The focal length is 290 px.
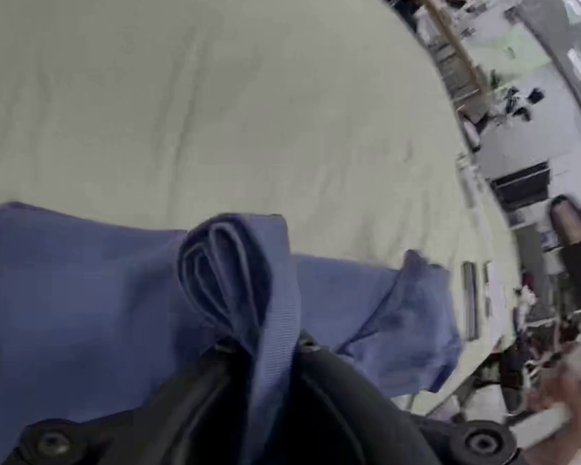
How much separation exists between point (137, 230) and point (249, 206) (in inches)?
3.32

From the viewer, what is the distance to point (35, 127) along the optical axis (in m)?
0.104

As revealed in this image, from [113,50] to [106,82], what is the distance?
0.028m

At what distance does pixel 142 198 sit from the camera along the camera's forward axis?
146mm

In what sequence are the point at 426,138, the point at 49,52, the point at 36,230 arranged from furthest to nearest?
the point at 426,138, the point at 49,52, the point at 36,230

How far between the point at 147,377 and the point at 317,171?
0.699 feet

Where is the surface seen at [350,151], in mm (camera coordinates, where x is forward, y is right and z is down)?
(309, 67, -89)

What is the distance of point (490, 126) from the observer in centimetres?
332.4

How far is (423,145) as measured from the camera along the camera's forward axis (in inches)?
19.85

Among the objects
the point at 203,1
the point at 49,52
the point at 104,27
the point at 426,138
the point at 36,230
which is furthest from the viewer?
the point at 426,138

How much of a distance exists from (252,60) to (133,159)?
0.152 m

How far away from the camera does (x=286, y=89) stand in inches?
9.93

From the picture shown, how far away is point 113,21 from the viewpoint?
0.453ft

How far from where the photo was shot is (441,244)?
0.452 m

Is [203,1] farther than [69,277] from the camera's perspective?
Yes

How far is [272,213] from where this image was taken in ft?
0.699

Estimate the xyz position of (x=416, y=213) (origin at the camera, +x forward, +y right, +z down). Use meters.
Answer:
(0.403, 0.186, -0.025)

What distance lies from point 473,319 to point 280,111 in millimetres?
558

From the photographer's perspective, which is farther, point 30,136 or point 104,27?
point 104,27

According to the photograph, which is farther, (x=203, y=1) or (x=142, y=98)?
(x=203, y=1)

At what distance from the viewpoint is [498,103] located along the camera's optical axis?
3139 millimetres

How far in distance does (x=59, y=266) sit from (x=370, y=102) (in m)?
0.409

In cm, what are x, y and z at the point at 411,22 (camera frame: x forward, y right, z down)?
(323.5, 183.7, -294.9)
